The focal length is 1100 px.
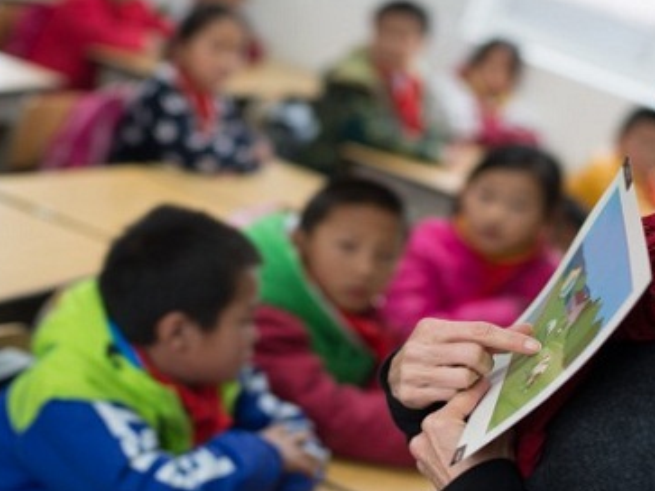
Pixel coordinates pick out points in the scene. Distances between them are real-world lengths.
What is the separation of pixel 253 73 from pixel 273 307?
3942 mm

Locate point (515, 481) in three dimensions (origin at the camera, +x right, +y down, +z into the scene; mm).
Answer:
(167, 210, 978)

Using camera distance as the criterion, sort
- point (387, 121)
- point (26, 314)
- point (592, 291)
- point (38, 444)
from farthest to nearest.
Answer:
point (387, 121) → point (26, 314) → point (38, 444) → point (592, 291)

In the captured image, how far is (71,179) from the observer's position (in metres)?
3.13

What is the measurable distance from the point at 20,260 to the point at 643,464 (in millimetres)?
1797

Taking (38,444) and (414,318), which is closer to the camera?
(38,444)

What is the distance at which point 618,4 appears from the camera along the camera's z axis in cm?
571

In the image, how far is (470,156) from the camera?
5054mm

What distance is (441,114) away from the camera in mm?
5031

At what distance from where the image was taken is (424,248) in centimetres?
284

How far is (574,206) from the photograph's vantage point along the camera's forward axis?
3332 millimetres

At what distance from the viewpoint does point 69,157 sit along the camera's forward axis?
3515 mm

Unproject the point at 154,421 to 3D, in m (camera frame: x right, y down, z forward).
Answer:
(-0.25, 0.26, 1.60)

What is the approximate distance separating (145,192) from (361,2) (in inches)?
124

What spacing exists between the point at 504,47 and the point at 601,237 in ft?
15.2

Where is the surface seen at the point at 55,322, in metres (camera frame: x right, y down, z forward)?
(-0.41, 0.12, 1.67)

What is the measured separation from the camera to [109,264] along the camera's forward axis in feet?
5.57

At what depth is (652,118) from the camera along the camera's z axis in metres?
4.51

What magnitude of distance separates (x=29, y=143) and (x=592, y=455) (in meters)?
2.84

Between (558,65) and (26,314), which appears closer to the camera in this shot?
(26,314)

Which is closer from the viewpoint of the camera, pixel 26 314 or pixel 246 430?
pixel 246 430

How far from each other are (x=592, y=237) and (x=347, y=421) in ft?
3.20

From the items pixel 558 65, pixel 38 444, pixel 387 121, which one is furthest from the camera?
pixel 558 65
